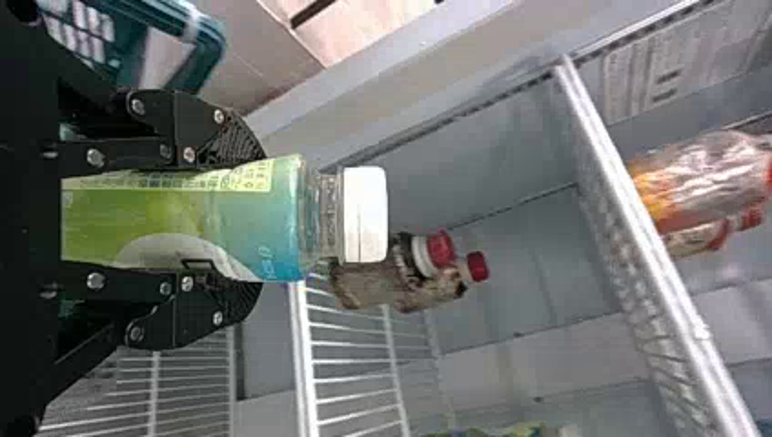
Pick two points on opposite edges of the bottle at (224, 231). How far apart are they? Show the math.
Physical size ≈ 4.0 cm
Opposite edges: (224, 170), (224, 274)
Apparent size = 274 - 170 = 104 px
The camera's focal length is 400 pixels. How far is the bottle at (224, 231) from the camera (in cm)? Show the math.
Distance from the camera = focal length * physical size / apparent size = 400 * 4.0 / 104 = 15.4 cm
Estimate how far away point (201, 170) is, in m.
0.15
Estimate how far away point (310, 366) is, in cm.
34.1
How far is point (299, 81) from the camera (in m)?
1.30
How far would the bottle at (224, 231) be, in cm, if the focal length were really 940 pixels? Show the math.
Distance from the camera = focal length * physical size / apparent size = 940 * 4.0 / 104 = 36.2 cm
